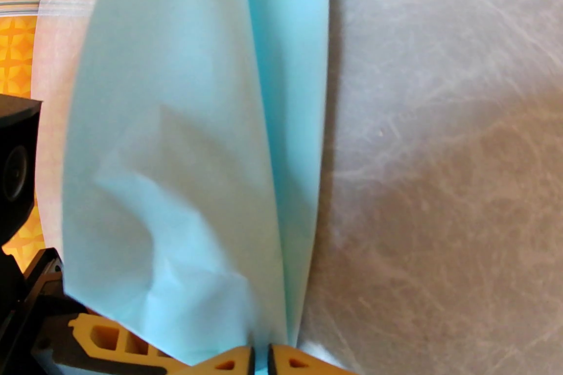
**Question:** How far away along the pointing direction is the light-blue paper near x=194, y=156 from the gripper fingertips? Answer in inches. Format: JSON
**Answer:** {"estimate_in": 0.5}

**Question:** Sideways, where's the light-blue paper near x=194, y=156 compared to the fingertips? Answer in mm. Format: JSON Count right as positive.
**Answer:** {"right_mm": -16}

